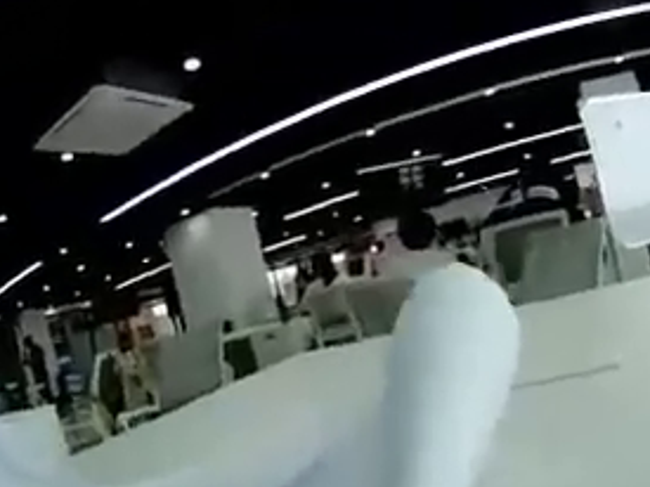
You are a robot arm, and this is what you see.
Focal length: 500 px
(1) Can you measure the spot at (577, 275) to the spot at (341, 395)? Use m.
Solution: ~0.767 metres
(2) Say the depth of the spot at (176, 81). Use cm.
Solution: 356.1 centimetres from the camera.
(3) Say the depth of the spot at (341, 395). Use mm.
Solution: Somewhere near 634 millimetres.
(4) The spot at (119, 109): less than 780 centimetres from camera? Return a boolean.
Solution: true
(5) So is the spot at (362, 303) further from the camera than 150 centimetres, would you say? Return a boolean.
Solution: true
